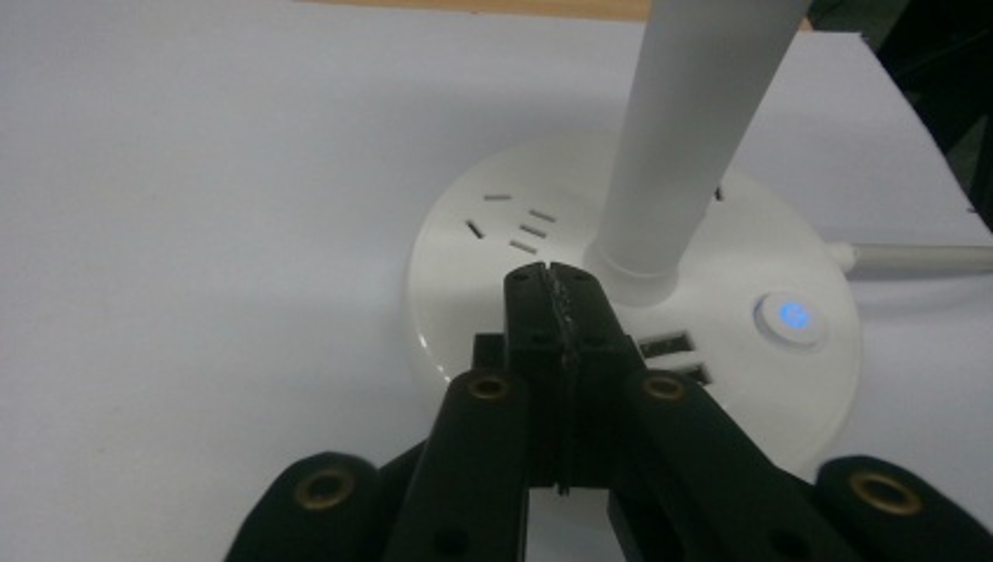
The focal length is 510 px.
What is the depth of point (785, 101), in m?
0.229
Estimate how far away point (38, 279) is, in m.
0.163
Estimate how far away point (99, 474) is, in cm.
12.9
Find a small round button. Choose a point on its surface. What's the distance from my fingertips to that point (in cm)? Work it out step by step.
Where the fingertips would meet: pixel (535, 310), depth: about 11.2 cm
Small round button: pixel (790, 321), depth: about 12.3 cm
Ahead = object depth - fingertip depth = 12.3 - 11.2 = 1.1 cm
Right of the fingertips: about 6.3 cm
Down from the fingertips: about 0.4 cm
Straight-line distance = sqrt(ahead^2 + right^2 + down^2) = sqrt(1.1^2 + 6.3^2 + 0.4^2) = 6.4 cm
